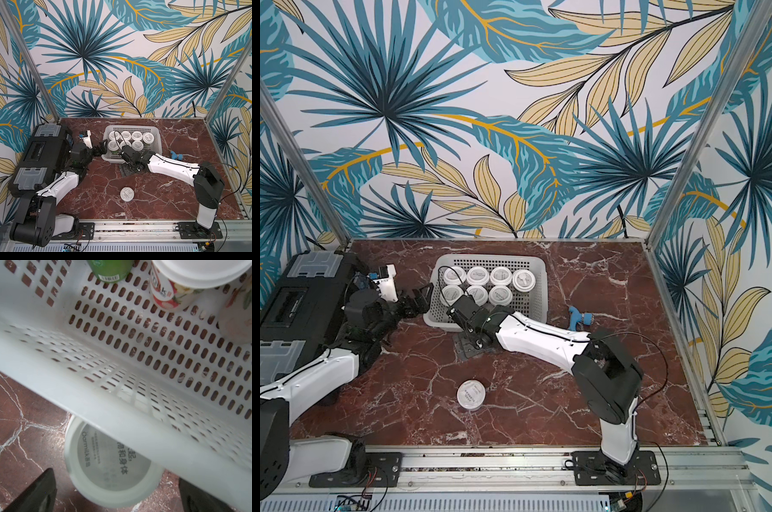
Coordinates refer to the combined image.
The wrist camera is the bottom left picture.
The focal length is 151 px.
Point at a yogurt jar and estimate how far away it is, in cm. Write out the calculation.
Position in the image: (104, 461)
Edges: (64, 447), (147, 496)
Apparent size = √((147 - 64)² + (496 - 447)²) = 96 px
Real size ≈ 6.1 cm
Depth = focal length × real size / apparent size = 151 × 6.1 / 96 = 9.6 cm
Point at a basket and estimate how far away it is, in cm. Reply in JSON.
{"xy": [114, 408], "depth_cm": 6.6}
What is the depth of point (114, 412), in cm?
6.6
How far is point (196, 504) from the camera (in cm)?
7.8
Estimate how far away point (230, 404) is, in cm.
15.8
